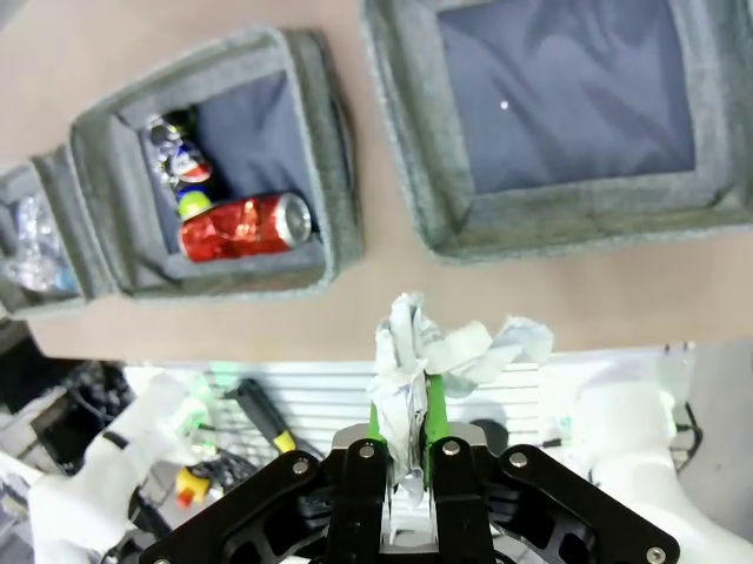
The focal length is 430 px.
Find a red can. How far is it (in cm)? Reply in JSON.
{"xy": [271, 223], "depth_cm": 36.8}
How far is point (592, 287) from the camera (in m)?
0.368
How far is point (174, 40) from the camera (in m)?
0.366
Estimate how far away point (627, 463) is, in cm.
40.2
